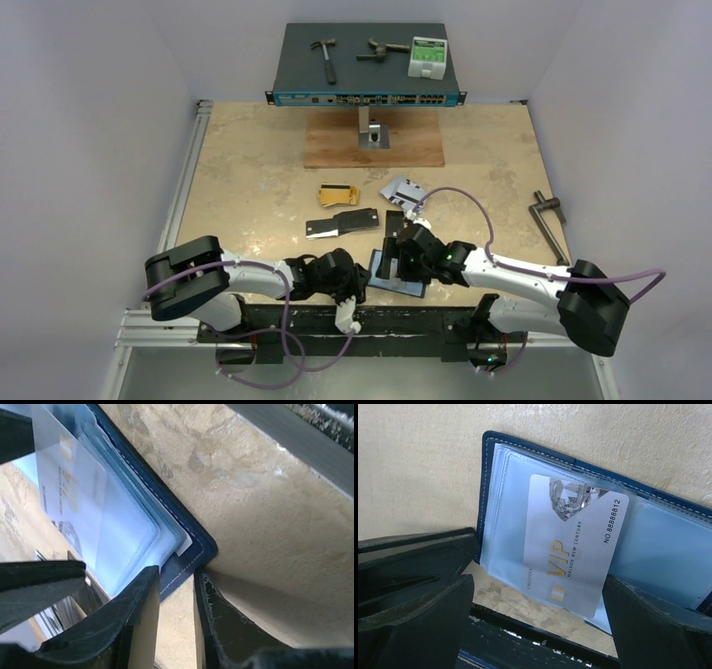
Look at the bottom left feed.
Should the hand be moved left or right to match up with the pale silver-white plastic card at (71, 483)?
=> Left.
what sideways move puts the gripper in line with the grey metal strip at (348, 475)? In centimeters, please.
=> Right 4.5cm.
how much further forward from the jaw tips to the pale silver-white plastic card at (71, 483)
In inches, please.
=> 1.7in.
